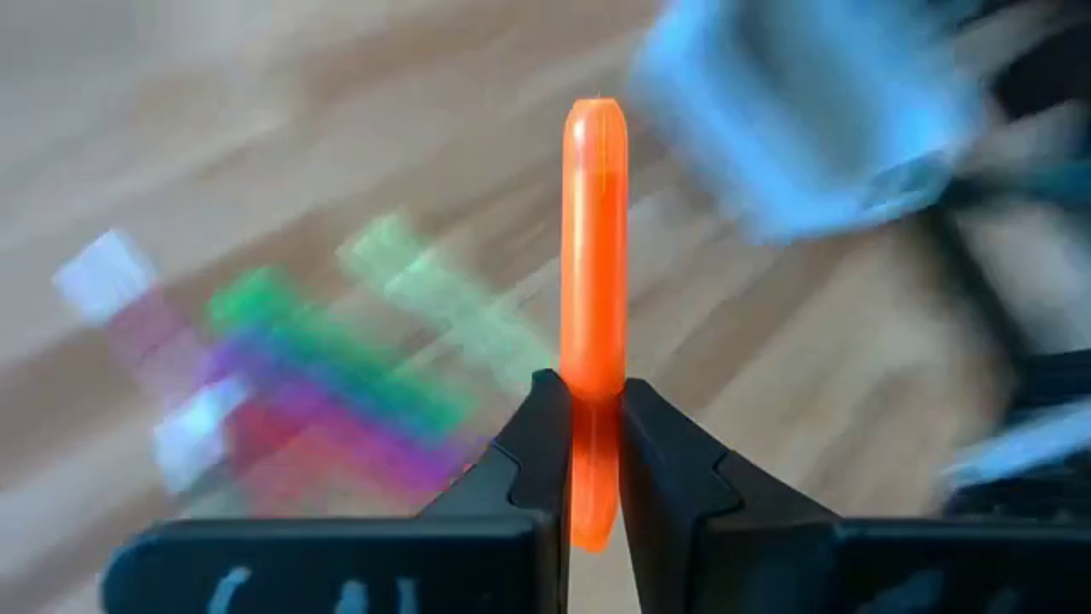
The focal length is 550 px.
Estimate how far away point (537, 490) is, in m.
0.06
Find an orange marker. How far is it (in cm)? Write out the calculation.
Location: (597, 142)
Opposite edges: (594, 99), (594, 550)
Size in the image = 550 - 99 = 451 px
Actual size: about 8.1 cm
Distance from the camera = focal length * actual size / size in the image = 550 * 8.1 / 451 = 9.9 cm
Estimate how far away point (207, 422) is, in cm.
23.4
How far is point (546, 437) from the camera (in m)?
0.08
